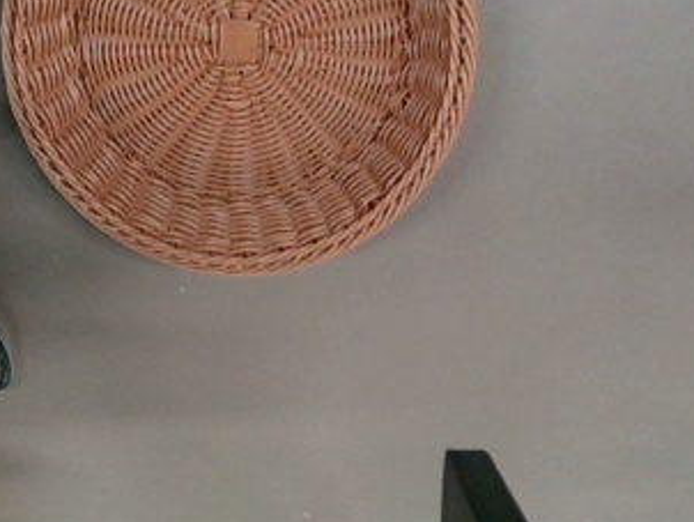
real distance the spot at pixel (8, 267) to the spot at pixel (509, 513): 57 centimeters
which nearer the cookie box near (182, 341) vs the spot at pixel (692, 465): can't see any cookie box
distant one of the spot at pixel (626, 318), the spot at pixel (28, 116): the spot at pixel (626, 318)
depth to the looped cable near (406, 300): not in view
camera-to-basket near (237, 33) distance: 56 centimeters
